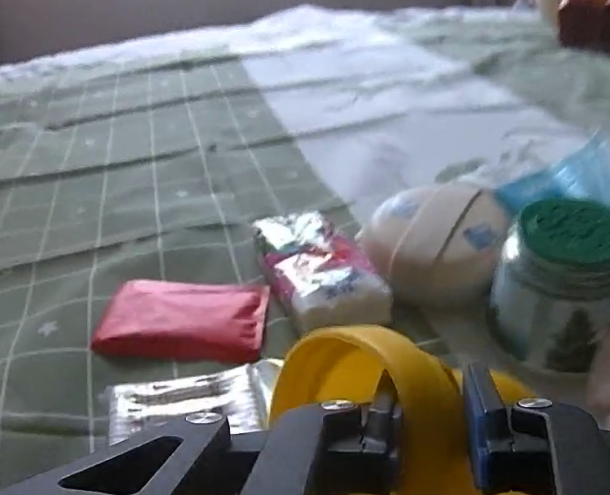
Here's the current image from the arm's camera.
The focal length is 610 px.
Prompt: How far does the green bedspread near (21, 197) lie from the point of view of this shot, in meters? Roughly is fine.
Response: Around 0.55 m

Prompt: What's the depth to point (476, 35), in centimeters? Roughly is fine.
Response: Around 105 cm

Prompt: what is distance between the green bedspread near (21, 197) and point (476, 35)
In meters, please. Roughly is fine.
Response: Around 0.85 m

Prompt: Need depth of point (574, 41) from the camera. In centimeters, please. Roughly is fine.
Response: Around 96 cm

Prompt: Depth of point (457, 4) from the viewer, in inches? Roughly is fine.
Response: Around 85 in

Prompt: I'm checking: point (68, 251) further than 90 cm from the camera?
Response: Nope

